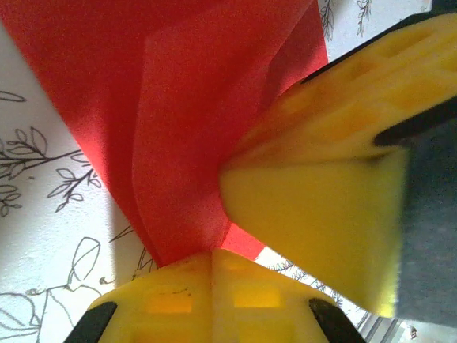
- distance from fingertips to the red paper sheet at pixel (150,56): 6.3 cm
